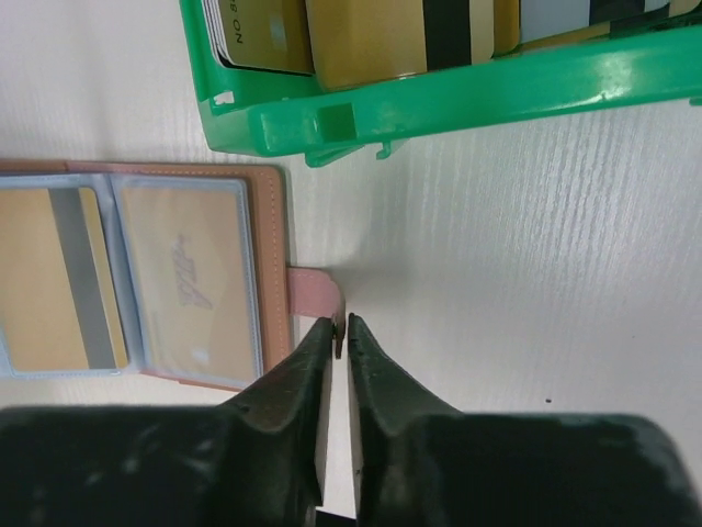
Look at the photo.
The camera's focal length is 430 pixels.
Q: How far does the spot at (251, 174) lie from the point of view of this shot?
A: I'd estimate 167mm.
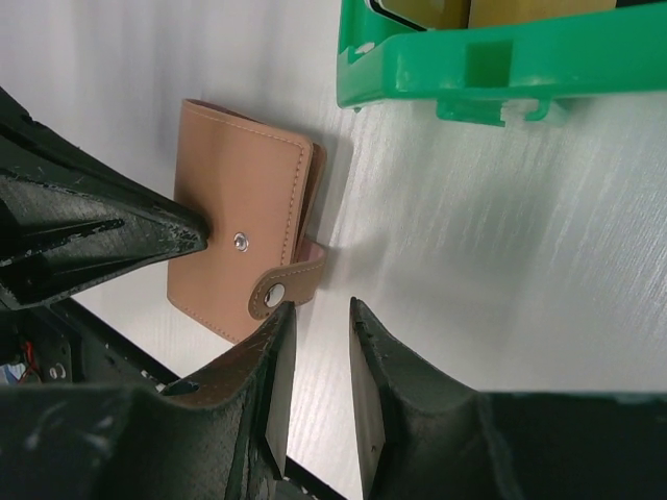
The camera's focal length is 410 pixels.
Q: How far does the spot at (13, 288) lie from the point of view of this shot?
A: I'd estimate 165mm.
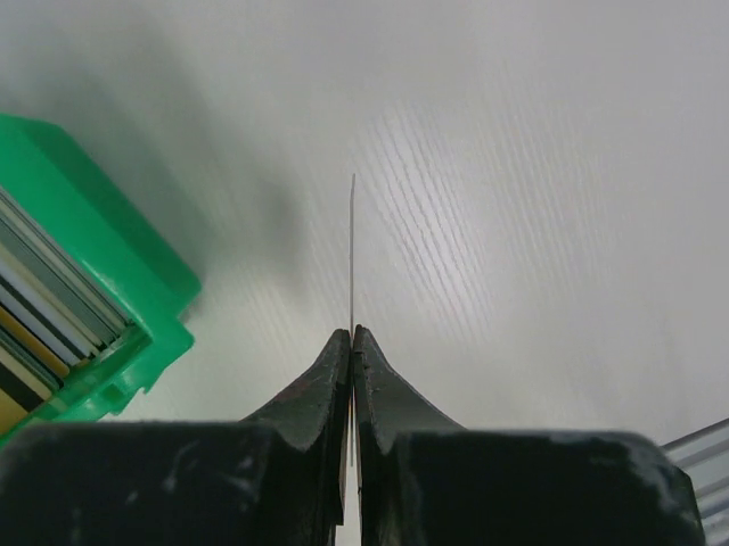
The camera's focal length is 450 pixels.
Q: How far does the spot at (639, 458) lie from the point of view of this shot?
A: I'd estimate 33mm.
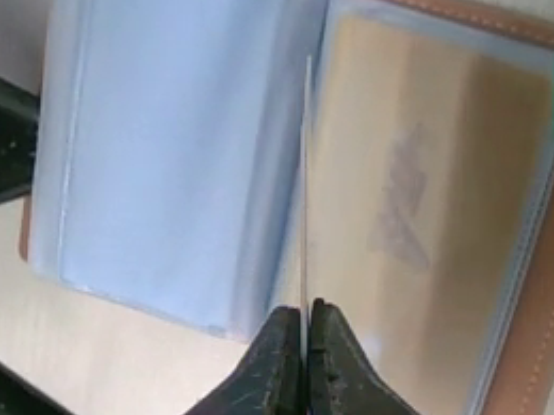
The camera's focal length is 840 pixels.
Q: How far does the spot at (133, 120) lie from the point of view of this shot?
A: I'd estimate 217mm.
